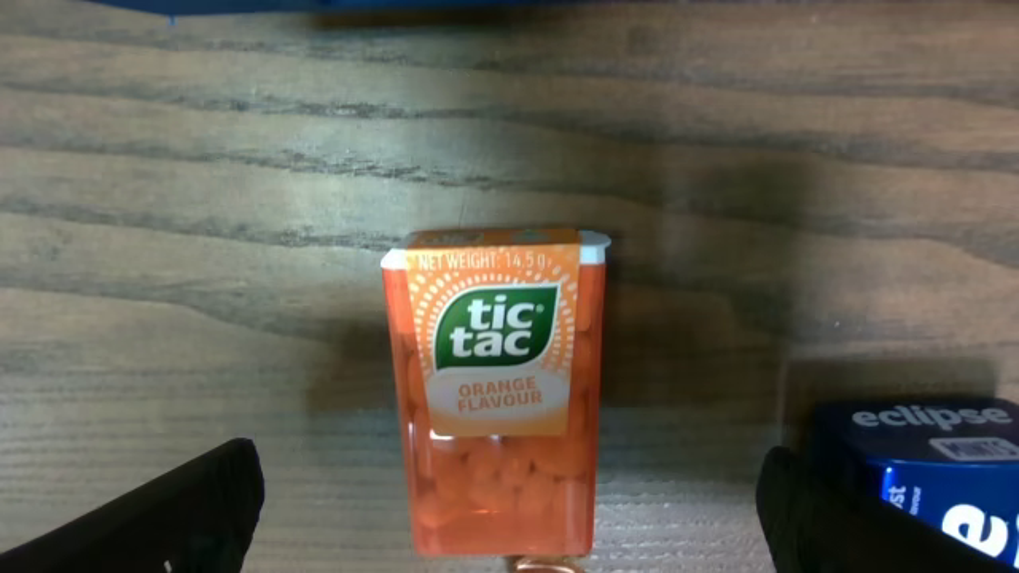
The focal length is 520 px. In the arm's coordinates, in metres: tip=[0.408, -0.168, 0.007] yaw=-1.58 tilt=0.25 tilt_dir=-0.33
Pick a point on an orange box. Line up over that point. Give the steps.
Orange box: at (495, 384)
Going straight down, the gripper lands at: (500, 476)
Offset right in the picture: about 0.000 m
Offset up in the picture: about 0.020 m
Picture right, in the arm's axes = (cos(yaw), sin(yaw)) = (cos(-1.58), sin(-1.58)) = (-0.009, -1.000)
Picture up, in the arm's axes = (-sin(yaw), cos(yaw)) = (1.000, -0.009)
Move = offset right * picture right + offset up * picture up = 0.000 * (-0.009, -1.000) + 0.020 * (1.000, -0.009) = (0.020, 0.000) m
Target = tip + move = (0.408, -0.168) + (0.020, 0.000) = (0.428, -0.168) m
Distance to move = sqrt(0.020^2 + 0.000^2) = 0.02000 m
Lined up before the move (within 0.02 m)? 0.02000 >= 0.02, so no
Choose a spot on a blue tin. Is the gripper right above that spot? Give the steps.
Blue tin: at (932, 462)
Going straight down, the gripper lands at: (500, 476)
Offset right in the picture: about 0.072 m
Offset up in the picture: about 0.010 m
Picture right, in the arm's axes = (cos(yaw), sin(yaw)) = (cos(-1.58), sin(-1.58)) = (-0.009, -1.000)
Picture up, in the arm's axes = (-sin(yaw), cos(yaw)) = (1.000, -0.009)
Move = offset right * picture right + offset up * picture up = 0.072 * (-0.009, -1.000) + 0.010 * (1.000, -0.009) = (0.009, -0.072) m
Target = tip + move = (0.408, -0.168) + (0.009, -0.072) = (0.417, -0.240) m
Distance to move = sqrt(0.009^2 + (-0.072)^2) = 0.073 m
Lined up (within 0.02 m)? 0.073 >= 0.02, so no
